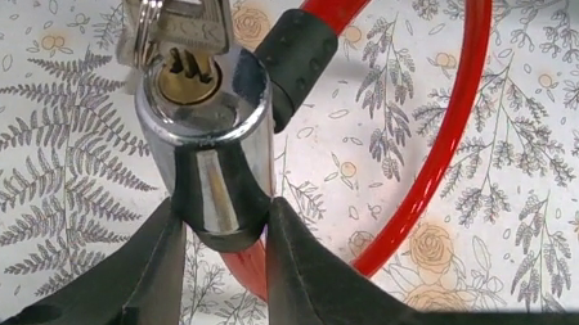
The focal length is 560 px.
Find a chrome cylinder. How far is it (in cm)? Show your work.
Pixel: (211, 136)
Endpoints: (155, 160), (272, 143)
Size in the image = √((272 − 155)² + (160 − 143)²) = 118 px
Actual size ≈ 2.6 cm
Distance from the camera = focal length × actual size ÷ size in the image = 560 × 2.6 ÷ 118 = 12.3 cm
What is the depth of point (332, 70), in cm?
34.6
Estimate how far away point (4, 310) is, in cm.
29.0
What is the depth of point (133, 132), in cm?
32.4
